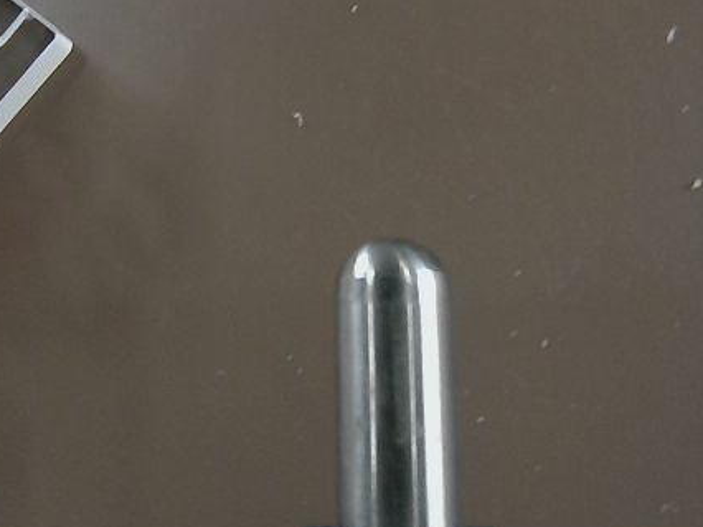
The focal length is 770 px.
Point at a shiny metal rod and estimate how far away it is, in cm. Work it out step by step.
Pixel: (396, 395)
Opposite edges: (341, 397), (451, 396)
Size in pixels = sqrt((451 - 341)^2 + (397 - 396)^2) = 110 px
Actual size ≈ 2.0 cm
Distance = focal length * actual size / size in pixels = 770 * 2.0 / 110 = 14.0 cm
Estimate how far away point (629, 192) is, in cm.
32.7
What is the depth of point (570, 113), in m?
0.341
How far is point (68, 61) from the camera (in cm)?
39.3
